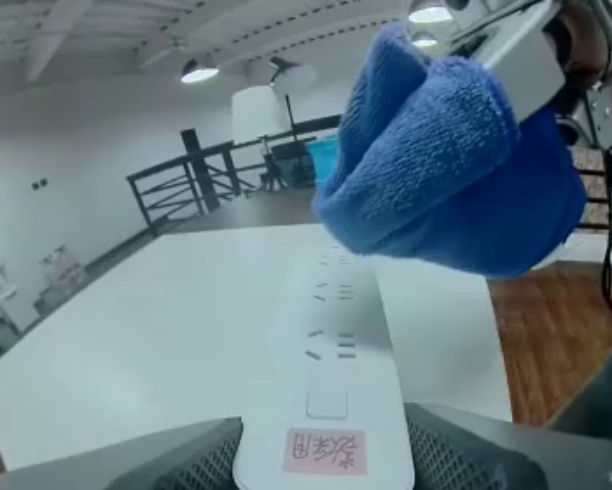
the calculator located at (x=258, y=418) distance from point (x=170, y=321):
Not found
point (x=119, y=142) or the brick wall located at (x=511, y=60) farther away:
No brick wall visible
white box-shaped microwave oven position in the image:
Not in this picture
long white plastic power strip in view:
True
